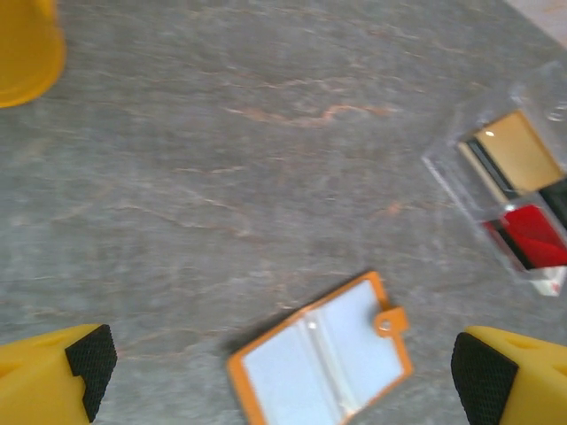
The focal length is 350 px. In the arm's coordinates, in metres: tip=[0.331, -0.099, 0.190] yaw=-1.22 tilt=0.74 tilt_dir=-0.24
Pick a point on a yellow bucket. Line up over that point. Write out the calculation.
Yellow bucket: at (32, 42)
Spot straight below the gripper: (174, 294)
Gap right in the image ~ -0.090 m
Gap up in the image ~ 0.149 m
Image right, in the arm's axes = (cos(yaw), sin(yaw)) = (cos(-1.22), sin(-1.22)) = (0.344, -0.939)
Image up, in the arm's axes = (-sin(yaw), cos(yaw)) = (0.939, 0.344)
Move = gap right * image right + gap up * image up = -0.090 * (0.344, -0.939) + 0.149 * (0.939, 0.344) = (0.109, 0.136) m
New position = tip + move = (0.331, -0.099) + (0.109, 0.136) = (0.440, 0.037) m
Length of the move = sqrt(0.109**2 + 0.136**2) = 0.174 m
Lined up to begin with (within 0.02 m)? 0.174 >= 0.02, so no
